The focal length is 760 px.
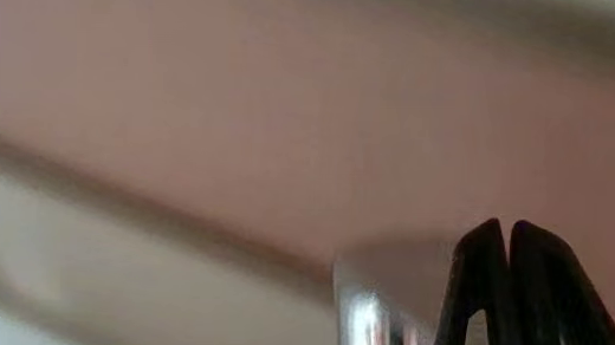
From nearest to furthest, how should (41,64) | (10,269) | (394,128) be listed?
(394,128)
(41,64)
(10,269)

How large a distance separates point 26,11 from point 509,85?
185 millimetres

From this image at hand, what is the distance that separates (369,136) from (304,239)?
0.055 metres

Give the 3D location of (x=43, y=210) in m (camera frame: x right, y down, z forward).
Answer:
(-0.109, 0.018, 0.349)

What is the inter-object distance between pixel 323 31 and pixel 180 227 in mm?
113

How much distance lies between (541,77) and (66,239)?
0.227 meters

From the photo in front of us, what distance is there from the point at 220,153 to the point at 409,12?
0.321 feet

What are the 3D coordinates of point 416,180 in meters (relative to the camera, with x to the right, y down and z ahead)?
(0.034, 0.002, 0.238)

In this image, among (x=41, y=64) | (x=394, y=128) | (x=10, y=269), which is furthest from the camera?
(x=10, y=269)

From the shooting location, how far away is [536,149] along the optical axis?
8.22 inches

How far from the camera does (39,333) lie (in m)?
0.376

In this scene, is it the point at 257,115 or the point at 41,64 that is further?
the point at 41,64

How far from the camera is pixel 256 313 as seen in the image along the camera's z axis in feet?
0.973

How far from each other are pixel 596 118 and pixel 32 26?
20.9 centimetres

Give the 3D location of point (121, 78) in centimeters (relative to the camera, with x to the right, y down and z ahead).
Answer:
(-6.3, -3.2, 29.3)

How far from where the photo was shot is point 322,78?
241 mm

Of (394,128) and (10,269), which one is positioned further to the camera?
(10,269)

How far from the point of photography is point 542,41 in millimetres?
194

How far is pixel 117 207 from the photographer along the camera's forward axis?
0.325 m

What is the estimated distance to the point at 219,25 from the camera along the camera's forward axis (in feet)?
0.838

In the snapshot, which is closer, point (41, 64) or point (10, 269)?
point (41, 64)

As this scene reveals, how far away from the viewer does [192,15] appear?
0.852ft

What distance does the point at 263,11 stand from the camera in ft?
0.796
